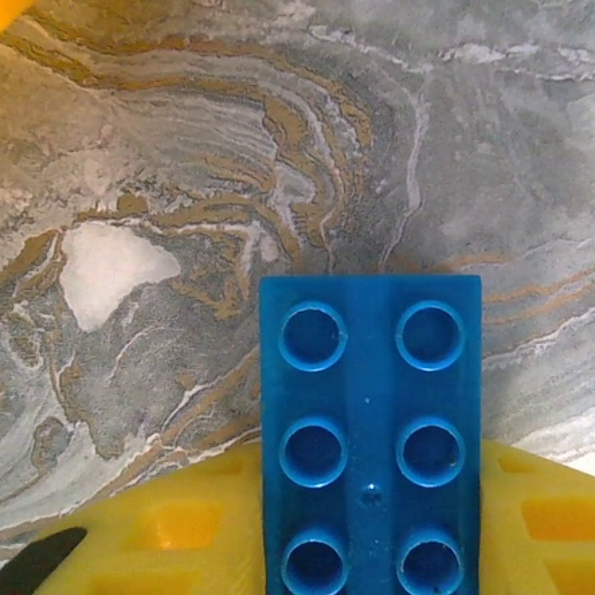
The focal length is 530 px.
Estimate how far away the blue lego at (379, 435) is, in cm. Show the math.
Real size ≈ 3.1 cm
Endpoints: (262, 435), (480, 435)
Apparent size = 480 - 262 = 218 px
Depth = focal length × real size / apparent size = 530 × 3.1 / 218 = 7.5 cm
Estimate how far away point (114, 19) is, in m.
0.094
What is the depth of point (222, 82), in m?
0.095
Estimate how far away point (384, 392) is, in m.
0.075
